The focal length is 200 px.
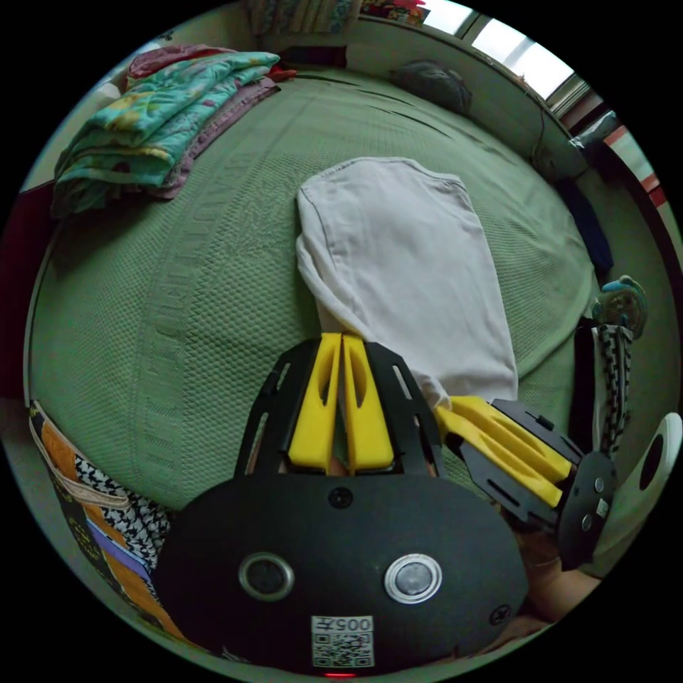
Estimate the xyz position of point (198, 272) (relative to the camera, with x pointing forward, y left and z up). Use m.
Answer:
(0.172, 0.158, 0.080)

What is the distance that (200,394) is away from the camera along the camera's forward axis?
166mm

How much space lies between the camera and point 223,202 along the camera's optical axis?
185mm

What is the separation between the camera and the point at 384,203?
0.200 m

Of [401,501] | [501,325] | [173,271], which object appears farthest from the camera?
[501,325]

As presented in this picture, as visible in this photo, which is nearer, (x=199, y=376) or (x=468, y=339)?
(x=199, y=376)

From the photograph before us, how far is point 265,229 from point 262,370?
0.154 metres

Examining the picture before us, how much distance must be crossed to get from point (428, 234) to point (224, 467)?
13.80 inches

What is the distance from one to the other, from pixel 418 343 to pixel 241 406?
0.190m

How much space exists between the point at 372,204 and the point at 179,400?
303 mm

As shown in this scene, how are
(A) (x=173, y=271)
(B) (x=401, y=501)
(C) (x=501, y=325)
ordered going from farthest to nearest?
(C) (x=501, y=325) > (A) (x=173, y=271) > (B) (x=401, y=501)

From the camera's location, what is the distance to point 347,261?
0.650 feet

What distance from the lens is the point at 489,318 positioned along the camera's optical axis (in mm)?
222

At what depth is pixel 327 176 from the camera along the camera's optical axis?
19.6 cm

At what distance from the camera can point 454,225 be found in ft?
0.731

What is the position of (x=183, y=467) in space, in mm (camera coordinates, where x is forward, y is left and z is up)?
(149, 175, -129)

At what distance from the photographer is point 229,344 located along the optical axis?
17.3cm

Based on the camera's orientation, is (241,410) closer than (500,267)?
Yes

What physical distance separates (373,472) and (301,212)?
23.2 centimetres

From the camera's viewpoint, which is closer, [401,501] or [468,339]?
[401,501]

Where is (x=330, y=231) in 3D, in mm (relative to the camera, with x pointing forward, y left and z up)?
(184, 15, 118)

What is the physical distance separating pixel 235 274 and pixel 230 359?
0.284 ft

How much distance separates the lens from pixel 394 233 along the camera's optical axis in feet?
0.660
